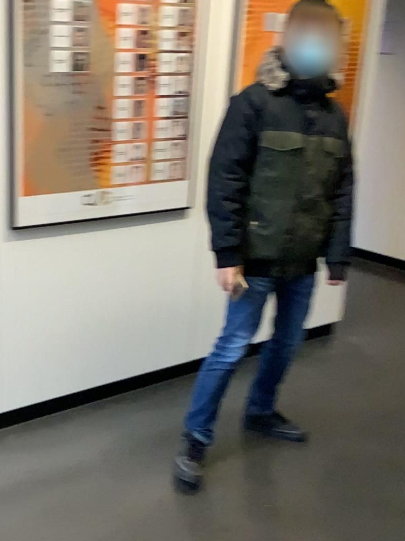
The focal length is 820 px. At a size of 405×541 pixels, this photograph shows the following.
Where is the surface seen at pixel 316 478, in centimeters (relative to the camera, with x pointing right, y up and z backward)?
(43, -79, -316)

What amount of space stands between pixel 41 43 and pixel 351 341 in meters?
2.43

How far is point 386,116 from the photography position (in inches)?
174

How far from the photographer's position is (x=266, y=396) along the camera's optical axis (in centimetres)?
337

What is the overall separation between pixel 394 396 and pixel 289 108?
163 cm

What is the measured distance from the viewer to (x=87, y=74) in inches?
125

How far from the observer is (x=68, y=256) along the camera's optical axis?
337 centimetres

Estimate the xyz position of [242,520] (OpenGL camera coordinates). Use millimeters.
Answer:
(140, -862, -2842)

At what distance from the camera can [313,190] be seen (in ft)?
9.80

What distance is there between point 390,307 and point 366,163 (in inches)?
37.7

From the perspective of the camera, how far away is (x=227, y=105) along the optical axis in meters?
3.00

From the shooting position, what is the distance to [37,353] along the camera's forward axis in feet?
11.1

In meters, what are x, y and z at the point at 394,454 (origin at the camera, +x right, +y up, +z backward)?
(0.78, -0.75, -3.41)

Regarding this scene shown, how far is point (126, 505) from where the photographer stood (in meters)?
2.88

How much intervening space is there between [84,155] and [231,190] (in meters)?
0.67

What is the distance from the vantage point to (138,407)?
12.0 ft
